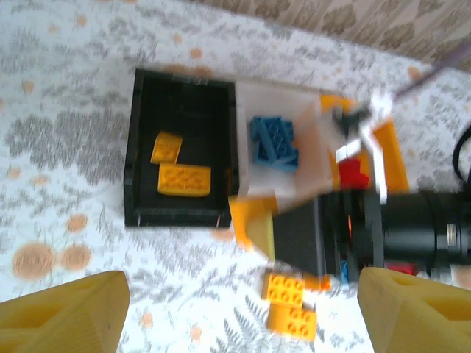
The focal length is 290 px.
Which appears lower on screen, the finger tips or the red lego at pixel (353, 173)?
The finger tips

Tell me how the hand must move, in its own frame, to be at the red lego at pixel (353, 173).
Right 15.3 cm, down 9.2 cm and forward 28.1 cm

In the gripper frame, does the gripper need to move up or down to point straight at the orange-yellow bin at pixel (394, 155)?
Down

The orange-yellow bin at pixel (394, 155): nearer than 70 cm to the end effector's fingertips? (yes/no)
Yes

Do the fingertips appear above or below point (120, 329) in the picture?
Above

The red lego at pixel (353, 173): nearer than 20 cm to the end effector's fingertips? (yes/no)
No

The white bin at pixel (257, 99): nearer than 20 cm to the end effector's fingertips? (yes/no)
No

